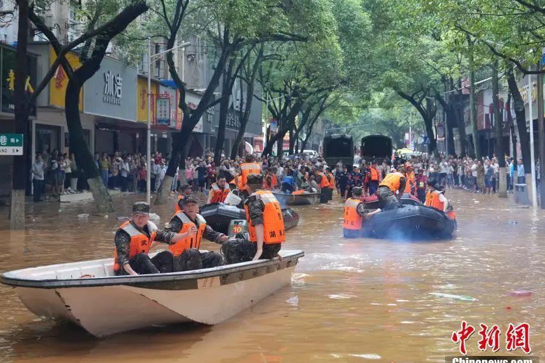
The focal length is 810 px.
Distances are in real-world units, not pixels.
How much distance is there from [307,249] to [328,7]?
542 inches

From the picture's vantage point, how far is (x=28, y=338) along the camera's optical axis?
850 centimetres

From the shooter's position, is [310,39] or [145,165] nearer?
[310,39]

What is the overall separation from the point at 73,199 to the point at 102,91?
4.26 m

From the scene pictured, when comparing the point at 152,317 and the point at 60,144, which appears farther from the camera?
the point at 60,144

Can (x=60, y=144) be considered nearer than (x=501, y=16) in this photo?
No

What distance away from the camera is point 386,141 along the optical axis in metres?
56.9

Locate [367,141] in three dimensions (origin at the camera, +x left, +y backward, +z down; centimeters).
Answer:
(-663, -5703, -283)

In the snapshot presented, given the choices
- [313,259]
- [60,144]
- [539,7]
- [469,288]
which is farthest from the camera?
[60,144]

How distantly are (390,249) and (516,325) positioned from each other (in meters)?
7.13

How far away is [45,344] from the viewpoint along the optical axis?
8208mm

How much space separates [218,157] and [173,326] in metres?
28.3

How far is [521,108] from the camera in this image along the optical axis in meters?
28.3

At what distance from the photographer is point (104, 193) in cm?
2368

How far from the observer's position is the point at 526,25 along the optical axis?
67.4ft

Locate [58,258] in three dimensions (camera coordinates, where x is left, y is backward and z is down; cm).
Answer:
(387, -1472, 140)

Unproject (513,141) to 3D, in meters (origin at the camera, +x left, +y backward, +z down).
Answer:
(-13.49, -45.67, -2.22)

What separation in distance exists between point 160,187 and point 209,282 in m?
19.7

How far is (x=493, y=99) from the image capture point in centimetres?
3184

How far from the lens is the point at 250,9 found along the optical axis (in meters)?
21.2

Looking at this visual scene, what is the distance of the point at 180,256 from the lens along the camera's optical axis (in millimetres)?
9437

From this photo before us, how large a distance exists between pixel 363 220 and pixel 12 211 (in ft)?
27.1

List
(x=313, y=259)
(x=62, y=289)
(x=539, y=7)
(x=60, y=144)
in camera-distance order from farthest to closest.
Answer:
(x=60, y=144)
(x=539, y=7)
(x=313, y=259)
(x=62, y=289)
